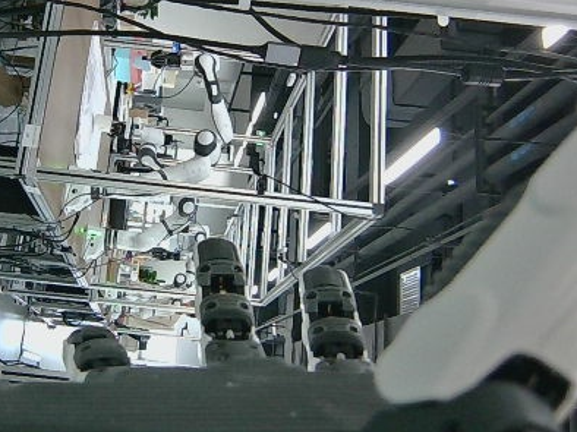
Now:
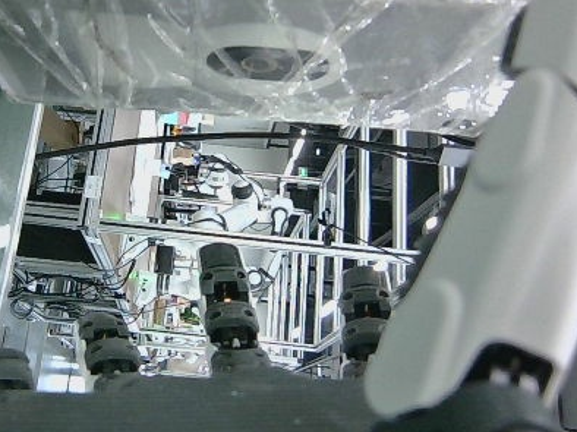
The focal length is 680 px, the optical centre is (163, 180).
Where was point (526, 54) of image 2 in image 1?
moved
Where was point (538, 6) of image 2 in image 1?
out of view
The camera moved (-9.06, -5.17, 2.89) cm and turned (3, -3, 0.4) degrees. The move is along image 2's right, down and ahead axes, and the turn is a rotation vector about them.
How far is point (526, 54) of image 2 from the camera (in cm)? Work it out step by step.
Match in image 1: it moved, so can't triangulate
Depth ≈ 9.3 cm
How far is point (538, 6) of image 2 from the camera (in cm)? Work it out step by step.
Match in image 1: out of view, so can't triangulate
Depth ≈ 9.7 cm
